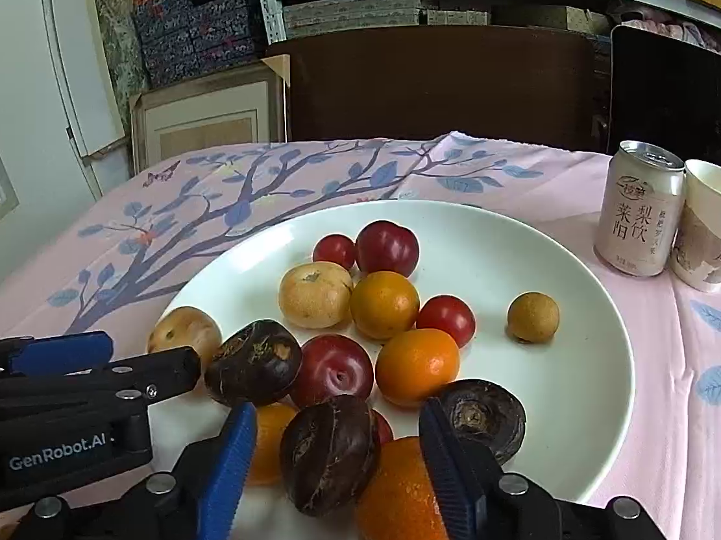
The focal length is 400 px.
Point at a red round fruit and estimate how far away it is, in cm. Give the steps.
Location: (446, 314)
Opposite edges: (423, 306), (475, 330)
Size in the image = √((475 - 423)² + (330 - 306)²) = 57 px
Actual size ≈ 3.0 cm
Distance = focal length · actual size / size in the image = 400 · 3.0 / 57 = 21.1 cm
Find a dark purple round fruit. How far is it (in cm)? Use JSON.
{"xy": [331, 443], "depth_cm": 11.6}
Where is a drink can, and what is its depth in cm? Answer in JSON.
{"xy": [641, 209], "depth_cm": 21.0}
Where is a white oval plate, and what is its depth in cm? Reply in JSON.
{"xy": [572, 384], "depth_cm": 17.5}
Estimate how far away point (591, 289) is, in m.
0.195
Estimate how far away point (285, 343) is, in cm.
15.6
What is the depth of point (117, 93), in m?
1.170
